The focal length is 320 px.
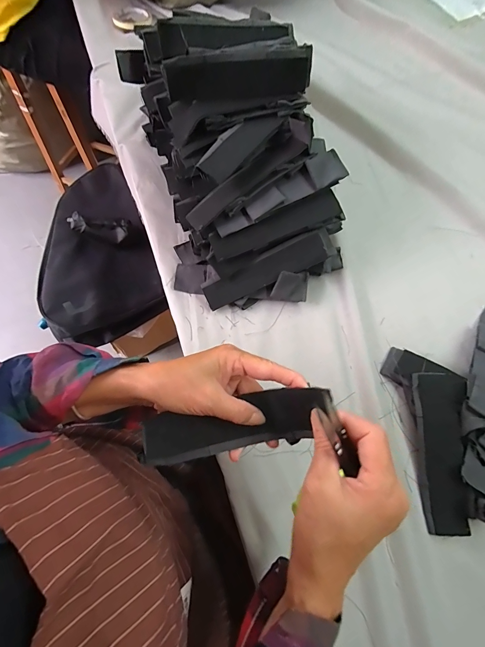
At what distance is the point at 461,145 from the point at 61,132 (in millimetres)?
1383

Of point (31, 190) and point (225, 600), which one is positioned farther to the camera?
point (31, 190)

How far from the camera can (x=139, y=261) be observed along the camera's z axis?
0.867 m

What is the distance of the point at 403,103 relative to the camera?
0.697 m

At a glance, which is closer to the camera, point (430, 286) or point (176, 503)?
point (176, 503)

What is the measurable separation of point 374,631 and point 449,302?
0.435 metres

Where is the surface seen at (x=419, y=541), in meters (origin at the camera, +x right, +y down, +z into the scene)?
(0.204, 0.251, 0.367)

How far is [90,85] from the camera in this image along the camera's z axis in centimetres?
69.1

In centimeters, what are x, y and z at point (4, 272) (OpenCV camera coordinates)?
(-104.0, -22.2, 139.4)

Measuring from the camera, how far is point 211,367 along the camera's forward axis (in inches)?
10.70

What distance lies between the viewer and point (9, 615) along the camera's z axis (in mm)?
156

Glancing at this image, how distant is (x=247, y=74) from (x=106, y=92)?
1.386 feet

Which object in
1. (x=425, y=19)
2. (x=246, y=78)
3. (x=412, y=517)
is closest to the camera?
(x=412, y=517)

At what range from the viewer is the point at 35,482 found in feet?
0.645

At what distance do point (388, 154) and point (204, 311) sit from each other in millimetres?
461

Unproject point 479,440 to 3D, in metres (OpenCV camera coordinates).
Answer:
(0.285, 0.140, 0.383)

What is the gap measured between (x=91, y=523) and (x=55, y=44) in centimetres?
121.1

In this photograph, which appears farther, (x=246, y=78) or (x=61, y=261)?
(x=61, y=261)

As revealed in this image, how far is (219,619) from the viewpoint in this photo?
390 millimetres

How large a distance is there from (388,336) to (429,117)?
21.72 inches

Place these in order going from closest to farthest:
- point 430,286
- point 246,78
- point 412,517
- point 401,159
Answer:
point 412,517 < point 246,78 < point 430,286 < point 401,159

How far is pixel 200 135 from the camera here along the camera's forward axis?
426mm

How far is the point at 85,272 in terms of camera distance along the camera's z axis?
84.5 cm
